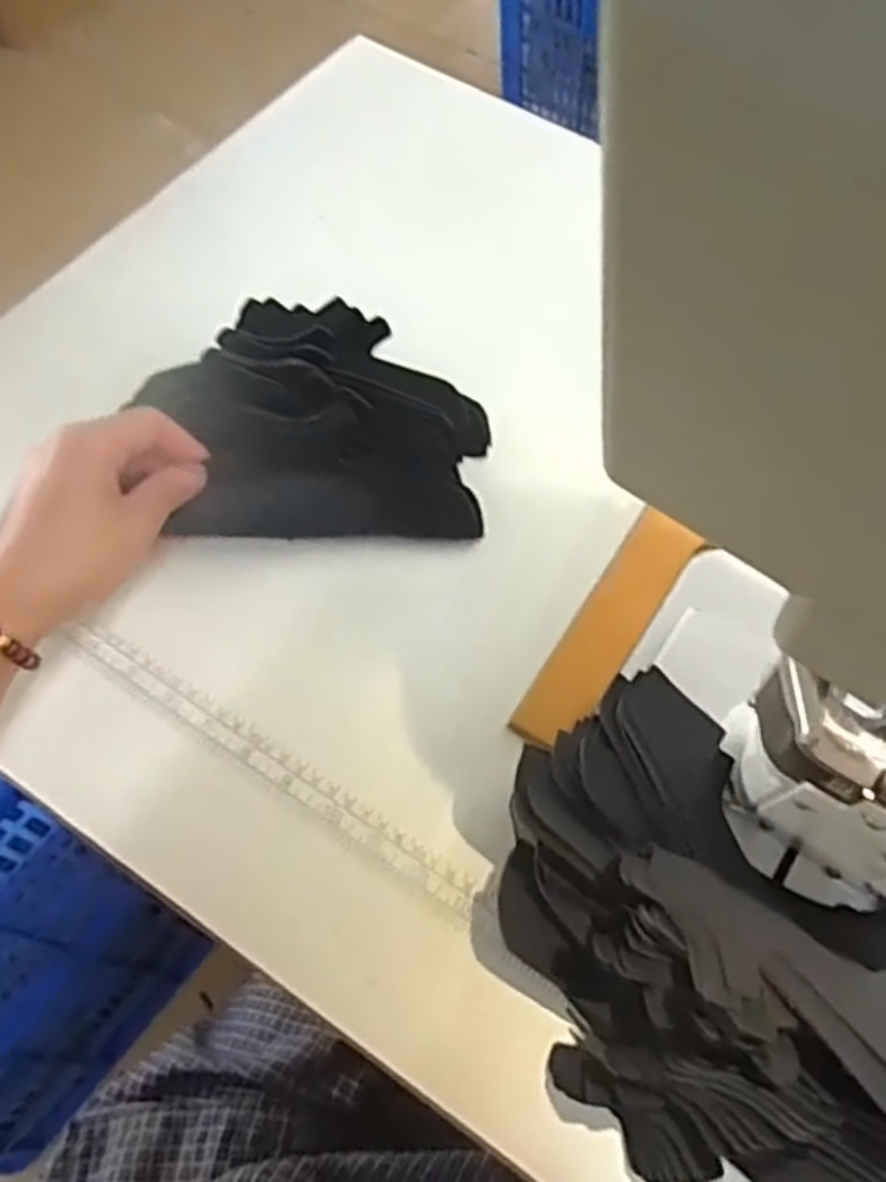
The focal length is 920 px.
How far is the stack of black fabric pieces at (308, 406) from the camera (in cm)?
50.0
